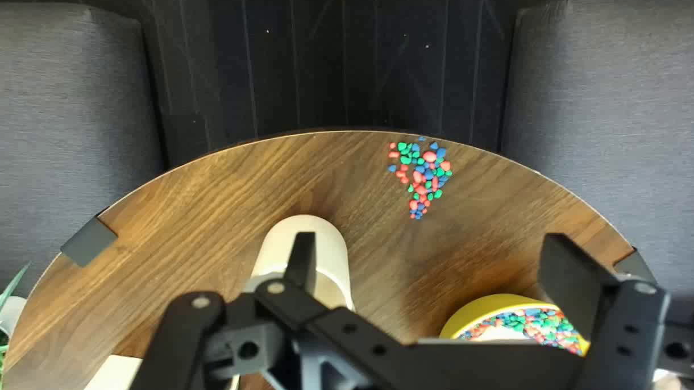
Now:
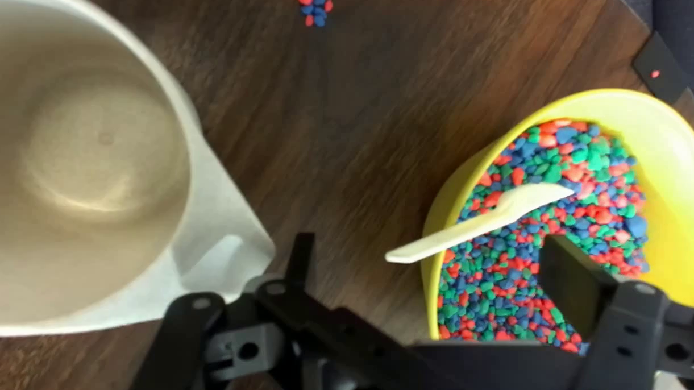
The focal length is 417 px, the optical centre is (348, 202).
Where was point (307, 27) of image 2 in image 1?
[410, 218]
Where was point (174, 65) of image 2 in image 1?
[341, 226]
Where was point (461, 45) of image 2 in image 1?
[495, 238]
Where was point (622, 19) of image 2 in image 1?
[612, 239]
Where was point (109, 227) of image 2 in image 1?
hidden
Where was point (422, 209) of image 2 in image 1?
[447, 313]
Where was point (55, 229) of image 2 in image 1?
hidden
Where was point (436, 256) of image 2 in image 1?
hidden
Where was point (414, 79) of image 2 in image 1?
[461, 250]
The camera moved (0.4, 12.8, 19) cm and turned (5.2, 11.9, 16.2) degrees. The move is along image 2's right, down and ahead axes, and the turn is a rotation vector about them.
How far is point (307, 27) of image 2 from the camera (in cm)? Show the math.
Same point in image 1: (410, 218)
Lens distortion: small
Corrected for the turn = (410, 218) rotated by (-5.2, -11.9, -16.2) degrees = (331, 250)
Shift in y = 250 − 27 = 223 px
Pixels from centre = 250 − 202 = 48 px
Depth = (focal length × move down − pixels from centre × move ahead) ÷ shift = (417 × 12.8 − 48 × 19) ÷ 223 = (5337.6 − 912) ÷ 223 = 4425.6 ÷ 223 = 19.8 cm
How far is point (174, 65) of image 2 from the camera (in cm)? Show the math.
Same point in image 1: (341, 226)
Lens distortion: small
Corrected for the turn = (341, 226) rotated by (-5.2, -11.9, -16.2) degrees = (266, 278)
Shift in y = 278 − 65 = 213 px
Pixels from centre = 278 − 202 = 76 px
Depth = (focal length × move down − pixels from centre × move ahead) ÷ shift = (417 × 12.8 − 76 × 19) ÷ 213 = (5337.6 − 1444) ÷ 213 = 3893.6 ÷ 213 = 18.3 cm
